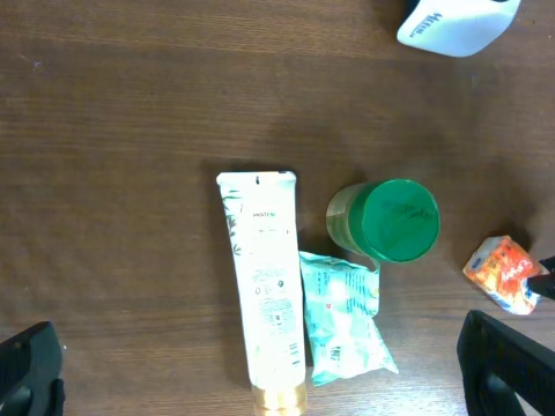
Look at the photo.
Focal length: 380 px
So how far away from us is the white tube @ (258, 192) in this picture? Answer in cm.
34.0
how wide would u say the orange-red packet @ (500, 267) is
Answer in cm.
7.5
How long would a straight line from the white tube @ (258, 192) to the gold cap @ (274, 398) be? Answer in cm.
17.7
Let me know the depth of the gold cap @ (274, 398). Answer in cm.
31.6
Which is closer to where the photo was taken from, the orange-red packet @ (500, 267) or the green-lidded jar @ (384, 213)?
green-lidded jar
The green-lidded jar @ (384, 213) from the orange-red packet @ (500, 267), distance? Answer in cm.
17.0
